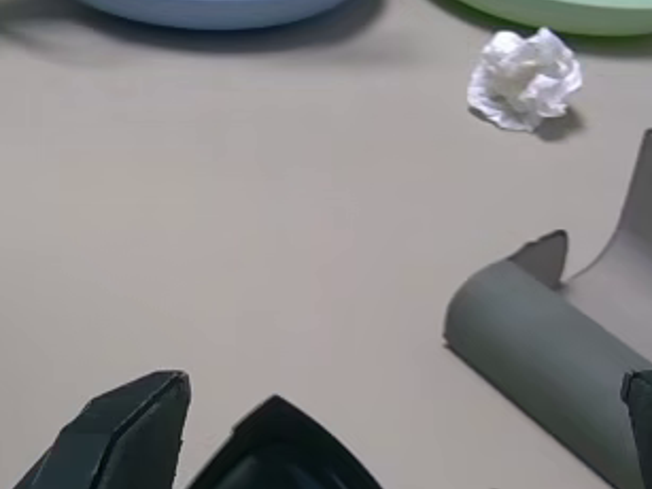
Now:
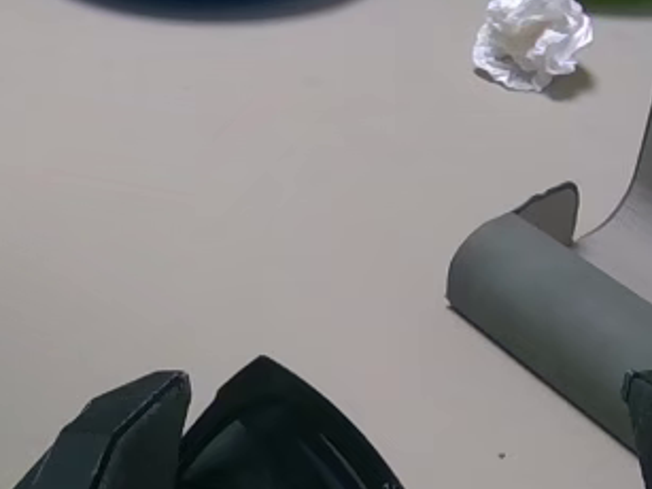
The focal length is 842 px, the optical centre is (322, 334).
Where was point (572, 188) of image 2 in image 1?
[562, 235]
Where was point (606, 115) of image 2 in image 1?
[593, 157]
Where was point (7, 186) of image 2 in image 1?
[23, 216]
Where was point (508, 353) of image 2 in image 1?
[501, 392]
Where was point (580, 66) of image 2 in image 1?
[570, 109]
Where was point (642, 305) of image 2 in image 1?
[627, 352]
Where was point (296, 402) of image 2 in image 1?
[307, 441]
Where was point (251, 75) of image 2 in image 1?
[255, 109]
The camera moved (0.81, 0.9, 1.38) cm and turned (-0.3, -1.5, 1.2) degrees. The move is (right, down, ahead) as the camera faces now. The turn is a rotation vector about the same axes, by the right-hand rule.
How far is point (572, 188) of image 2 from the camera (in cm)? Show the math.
In image 1: (562, 235)
Lens distortion: small
With the camera's turn undone = (562, 235) rotated by (0.3, 1.5, -1.2) degrees = (584, 224)
Shift in y = 224 - 188 = 36 px
Pixels from centre = 224 - 334 = -110 px
Depth = (focal length · move down - pixels from centre · move ahead) / shift = (842 · 0.9 - (-110) · 1.38) / 36 = (757.8 - (-151.8)) / 36 = 909.6 / 36 = 25.3 cm
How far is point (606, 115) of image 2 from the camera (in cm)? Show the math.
In image 1: (593, 157)
Lens distortion: small
With the camera's turn undone = (593, 157) rotated by (0.3, 1.5, -1.2) degrees = (614, 145)
Shift in y = 145 - 115 = 30 px
Pixels from centre = 145 - 334 = -189 px
Depth = (focal length · move down - pixels from centre · move ahead) / shift = (842 · 0.9 - (-189) · 1.38) / 30 = (757.8 - (-260.82)) / 30 = 1018.62 / 30 = 34.0 cm
